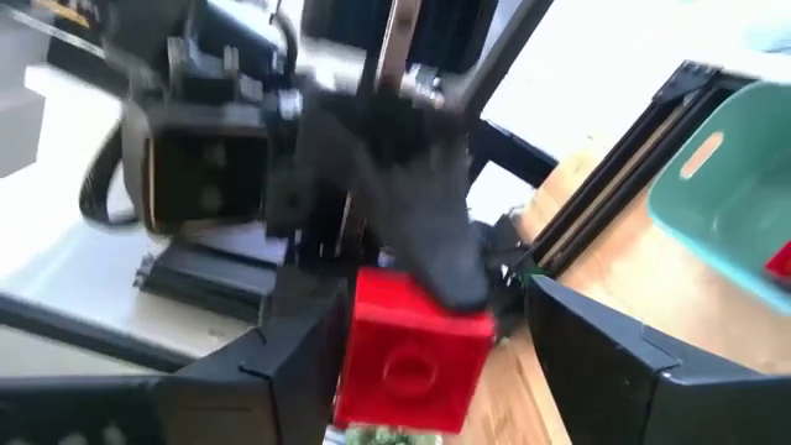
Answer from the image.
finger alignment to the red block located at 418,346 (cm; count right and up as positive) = [-0.7, -0.5]
